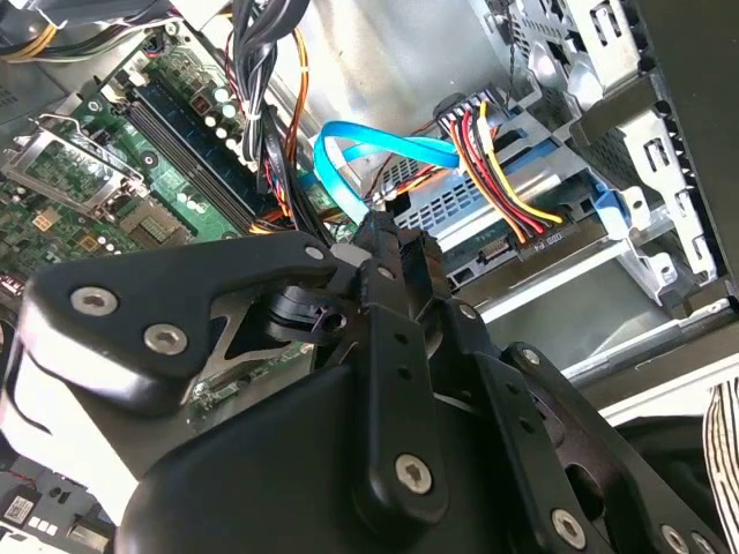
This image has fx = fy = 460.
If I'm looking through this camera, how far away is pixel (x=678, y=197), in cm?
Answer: Approximately 15.7 centimetres.
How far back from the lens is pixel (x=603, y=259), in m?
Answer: I'd estimate 0.189 metres.
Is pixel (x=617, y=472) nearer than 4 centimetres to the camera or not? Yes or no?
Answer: No.
